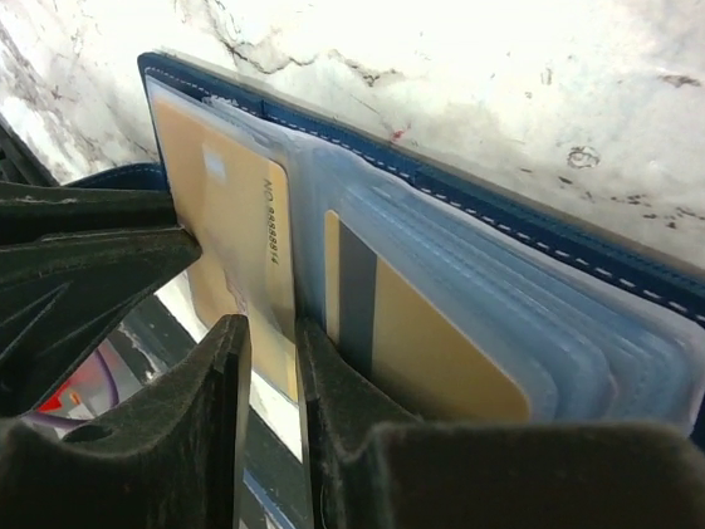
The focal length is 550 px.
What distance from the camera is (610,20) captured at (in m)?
0.067

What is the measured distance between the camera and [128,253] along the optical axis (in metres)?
0.147

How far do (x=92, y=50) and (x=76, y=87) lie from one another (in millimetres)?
36

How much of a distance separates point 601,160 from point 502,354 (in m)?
0.032

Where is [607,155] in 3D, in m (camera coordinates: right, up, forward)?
(0.033, 0.014, 0.074)

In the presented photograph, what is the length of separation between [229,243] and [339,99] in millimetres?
58

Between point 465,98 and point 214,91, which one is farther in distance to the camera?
point 214,91

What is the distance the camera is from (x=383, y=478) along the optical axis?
0.032 metres

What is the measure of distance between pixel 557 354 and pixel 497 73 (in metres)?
0.041

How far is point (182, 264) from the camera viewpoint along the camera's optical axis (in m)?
0.162

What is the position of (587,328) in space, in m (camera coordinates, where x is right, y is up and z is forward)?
(0.032, -0.009, 0.078)

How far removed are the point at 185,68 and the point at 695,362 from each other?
124mm

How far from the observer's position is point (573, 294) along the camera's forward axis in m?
0.080

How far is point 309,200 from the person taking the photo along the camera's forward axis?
112 millimetres

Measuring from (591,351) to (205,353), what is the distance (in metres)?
0.070

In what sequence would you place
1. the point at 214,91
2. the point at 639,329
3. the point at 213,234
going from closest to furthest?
the point at 639,329 → the point at 214,91 → the point at 213,234

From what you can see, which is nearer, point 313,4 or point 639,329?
point 639,329

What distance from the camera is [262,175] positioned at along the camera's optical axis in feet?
0.389

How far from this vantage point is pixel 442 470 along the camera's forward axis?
0.032 metres

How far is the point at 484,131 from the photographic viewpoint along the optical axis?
85 millimetres

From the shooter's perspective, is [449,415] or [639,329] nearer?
[639,329]

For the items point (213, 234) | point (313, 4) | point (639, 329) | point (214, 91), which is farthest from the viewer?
point (213, 234)

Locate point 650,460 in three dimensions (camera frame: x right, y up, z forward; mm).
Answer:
(17, -11, 34)
